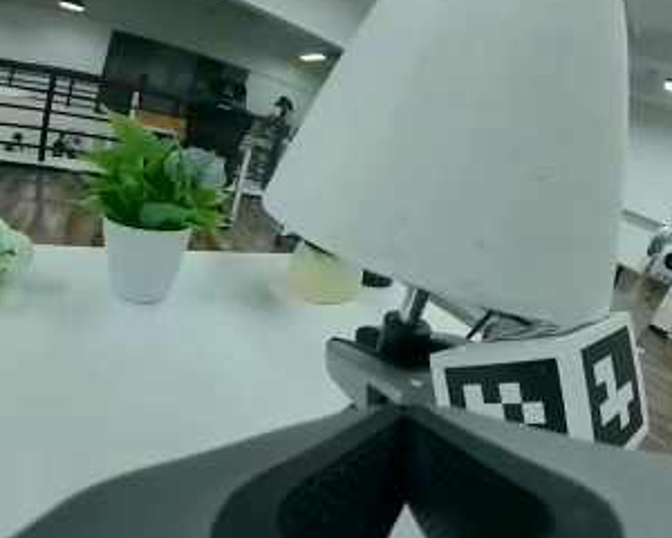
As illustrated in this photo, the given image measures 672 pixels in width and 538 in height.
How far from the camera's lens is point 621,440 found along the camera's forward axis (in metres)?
0.11

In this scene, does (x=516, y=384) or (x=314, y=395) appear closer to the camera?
(x=516, y=384)

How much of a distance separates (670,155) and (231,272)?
5468 millimetres

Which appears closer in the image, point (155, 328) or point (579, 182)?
point (579, 182)

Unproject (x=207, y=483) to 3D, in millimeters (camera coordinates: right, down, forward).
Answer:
(-29, 46, 67)

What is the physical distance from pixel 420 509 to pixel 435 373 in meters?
0.06

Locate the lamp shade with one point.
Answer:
[451,122]

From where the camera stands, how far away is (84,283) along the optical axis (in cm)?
37.7

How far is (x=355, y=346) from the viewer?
247mm

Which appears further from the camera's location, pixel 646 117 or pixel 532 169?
pixel 646 117

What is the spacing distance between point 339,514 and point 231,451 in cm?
3.1

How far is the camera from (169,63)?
146.52 inches

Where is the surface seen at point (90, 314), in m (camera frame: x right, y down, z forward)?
(-0.263, 0.052, 0.334)

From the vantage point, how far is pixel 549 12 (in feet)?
0.30

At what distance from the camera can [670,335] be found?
10.059 ft

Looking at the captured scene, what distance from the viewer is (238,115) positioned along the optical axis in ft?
8.12

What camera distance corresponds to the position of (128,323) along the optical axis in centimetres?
34.5

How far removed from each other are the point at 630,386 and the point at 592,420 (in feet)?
0.13
